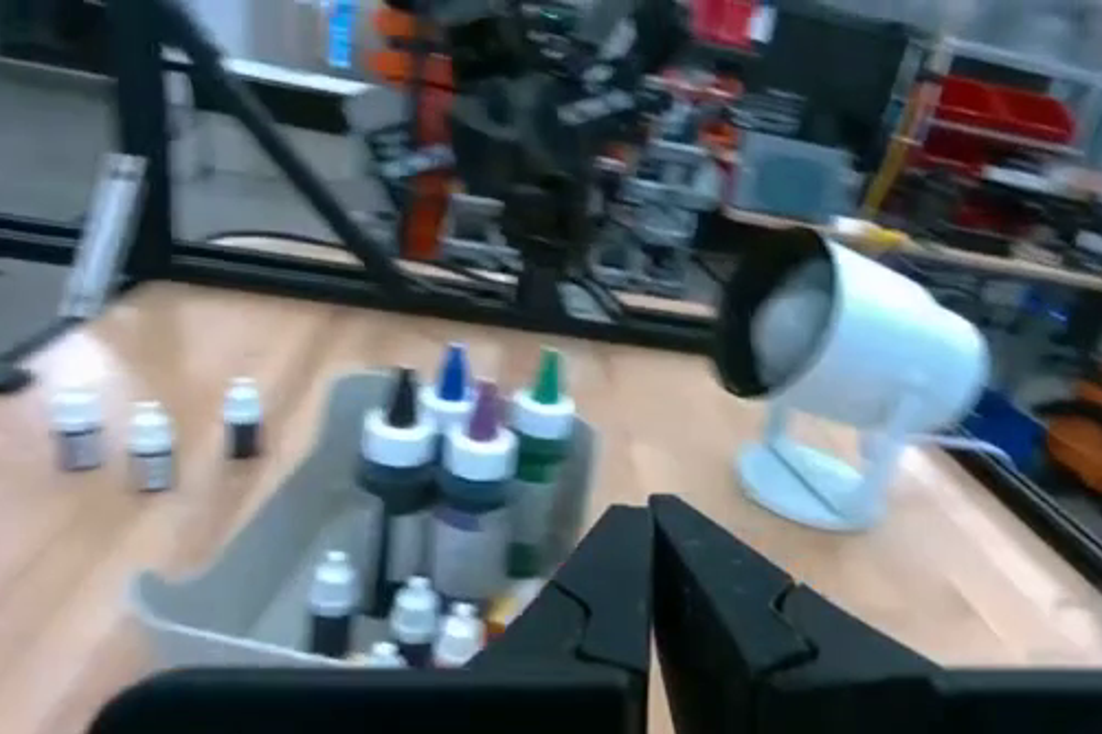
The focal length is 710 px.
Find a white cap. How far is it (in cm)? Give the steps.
Location: (334, 596)
Edges: (334, 552), (334, 616)
Apparent span = 616 - 552 = 64 px
Physical span: about 2.6 cm
Depth = focal length * physical span / apparent span = 710 * 2.6 / 64 = 28.8 cm
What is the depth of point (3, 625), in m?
0.29
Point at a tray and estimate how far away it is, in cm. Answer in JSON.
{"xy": [220, 616], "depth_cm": 27.6}
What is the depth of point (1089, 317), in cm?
353.6
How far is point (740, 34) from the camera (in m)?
2.08
